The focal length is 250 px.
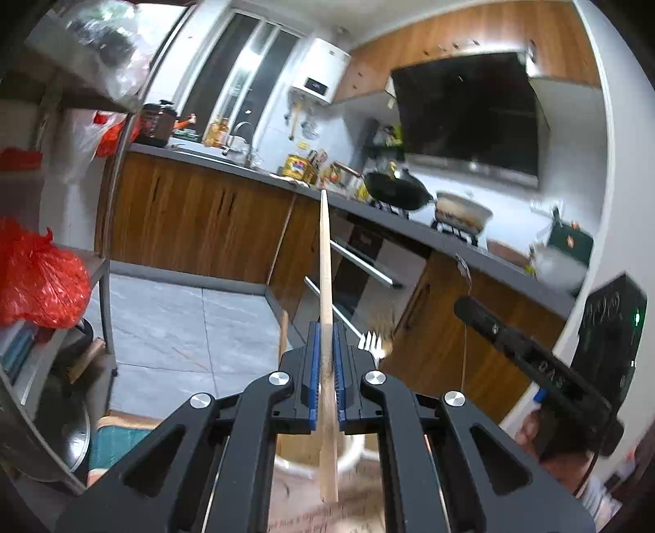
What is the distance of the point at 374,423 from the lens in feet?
0.22

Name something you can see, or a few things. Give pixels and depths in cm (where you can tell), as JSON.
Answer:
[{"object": "wooden chopstick", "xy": [326, 254], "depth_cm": 15.5}, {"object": "white utensil cup", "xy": [348, 455]}]

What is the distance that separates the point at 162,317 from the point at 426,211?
151.3 centimetres

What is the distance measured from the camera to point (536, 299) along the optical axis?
378 millimetres

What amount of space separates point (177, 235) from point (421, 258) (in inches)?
50.31

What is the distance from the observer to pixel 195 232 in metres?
1.32

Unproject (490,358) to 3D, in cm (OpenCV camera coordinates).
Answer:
(38.1, 20.6, 46.1)

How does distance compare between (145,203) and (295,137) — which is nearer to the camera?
(145,203)

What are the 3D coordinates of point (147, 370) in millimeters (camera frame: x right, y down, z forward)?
(-680, 389, 737)

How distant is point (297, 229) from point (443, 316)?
1000mm

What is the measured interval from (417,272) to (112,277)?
158.9 centimetres

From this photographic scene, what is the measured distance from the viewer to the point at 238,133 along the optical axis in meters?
1.68

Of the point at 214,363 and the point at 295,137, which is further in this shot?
the point at 295,137

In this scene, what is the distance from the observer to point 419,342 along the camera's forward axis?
0.64m

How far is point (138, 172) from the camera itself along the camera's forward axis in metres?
1.01

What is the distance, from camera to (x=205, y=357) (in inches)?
37.86

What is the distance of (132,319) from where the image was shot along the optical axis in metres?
0.93
